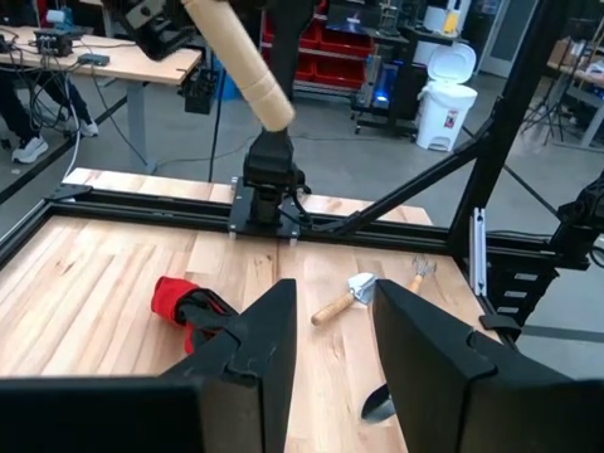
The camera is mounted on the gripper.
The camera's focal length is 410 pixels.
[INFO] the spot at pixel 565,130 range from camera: 5.16 m.
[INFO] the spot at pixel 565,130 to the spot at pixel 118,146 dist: 5.21 m.
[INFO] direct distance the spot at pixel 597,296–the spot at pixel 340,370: 2.42 m.
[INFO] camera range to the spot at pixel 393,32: 4.05 m.
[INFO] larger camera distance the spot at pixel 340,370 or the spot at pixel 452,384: The spot at pixel 340,370.
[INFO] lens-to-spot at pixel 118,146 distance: 2.92 m.
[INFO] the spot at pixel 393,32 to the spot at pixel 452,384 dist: 4.53 m.
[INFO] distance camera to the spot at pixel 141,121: 2.34 m.
